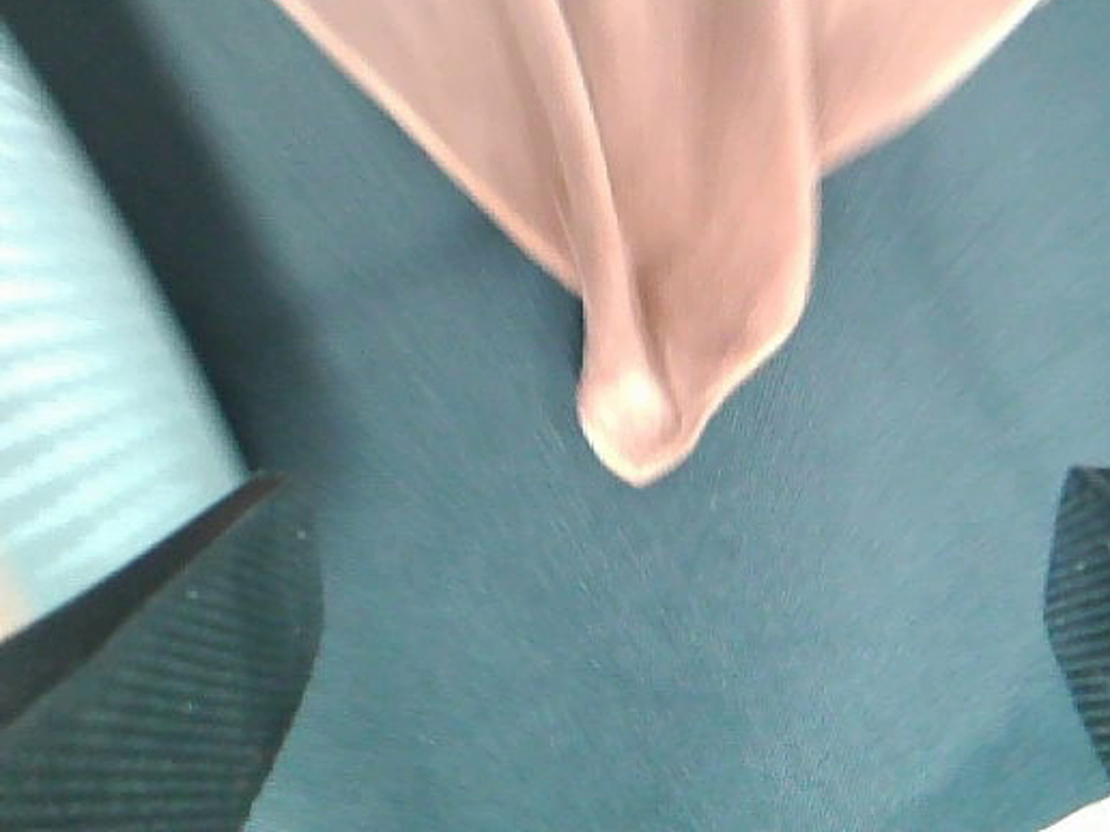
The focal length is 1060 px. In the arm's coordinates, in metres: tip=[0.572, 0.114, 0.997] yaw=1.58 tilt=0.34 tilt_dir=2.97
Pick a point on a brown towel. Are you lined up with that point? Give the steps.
Brown towel: at (637, 13)
Spot straight below the gripper: (623, 340)
Offset right in the image ≈ 0.003 m
Offset up in the image ≈ 0.114 m
Image right, in the arm's axes = (cos(yaw), sin(yaw)) = (cos(1.58), sin(1.58)) = (-0.009, 1.000)
Image up, in the arm's axes = (-sin(yaw), cos(yaw)) = (-1.000, -0.009)
Move = offset right × image right + offset up × image up = 0.003 × (-0.009, 1.000) + 0.114 × (-1.000, -0.009) = (-0.114, 0.002) m
Target = tip + move = (0.572, 0.114) + (-0.114, 0.002) = (0.458, 0.116) m
Length of the move = √((-0.114)² + 0.002²) = 0.114 m
Lined up (within 0.02 m)? 0.114 ≥ 0.02, so no
